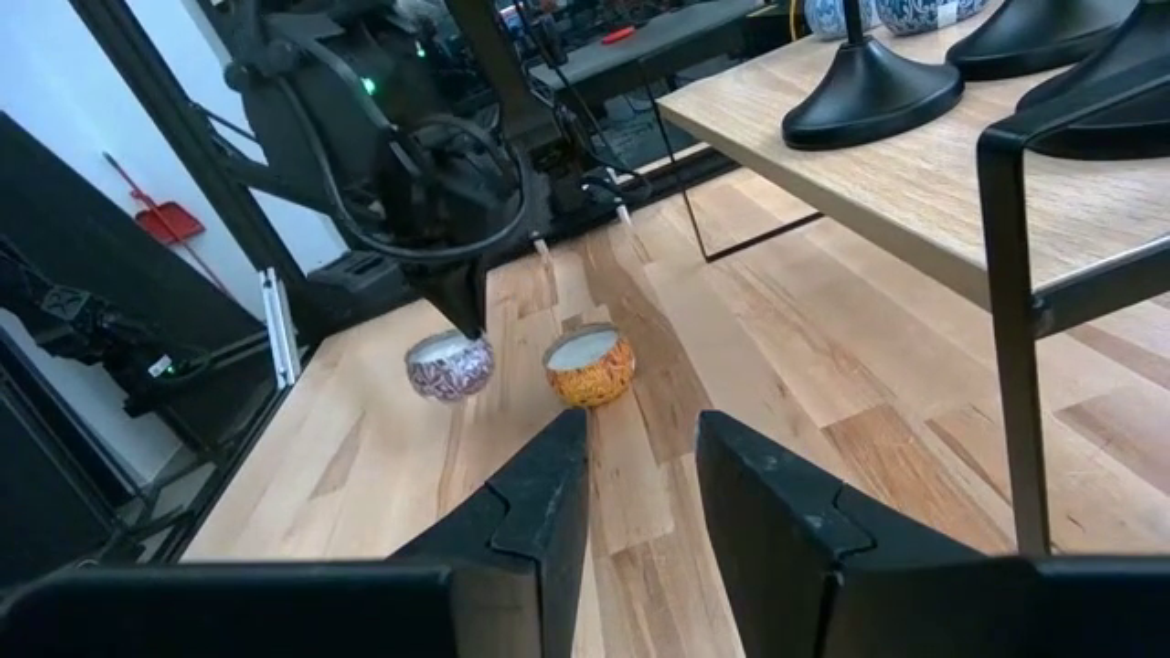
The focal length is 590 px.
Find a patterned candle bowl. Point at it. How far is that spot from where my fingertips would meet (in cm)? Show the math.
Where the fingertips would meet: at (655, 432), depth ≈ 10.9 cm
Patterned candle bowl: at (448, 359), depth ≈ 42.6 cm
Ahead = object depth − fingertip depth = 42.6 − 10.9 = 31.7 cm
Right of the fingertips ≈ -11.8 cm
Down from the fingertips ≈ 0.1 cm
Straight-line distance = √(ahead² + right² + down²) = √(31.7² + (-11.8)² + 0.1²) = 33.8 cm
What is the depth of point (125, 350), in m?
0.758
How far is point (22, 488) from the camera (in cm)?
204.1
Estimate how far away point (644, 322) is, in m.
0.488
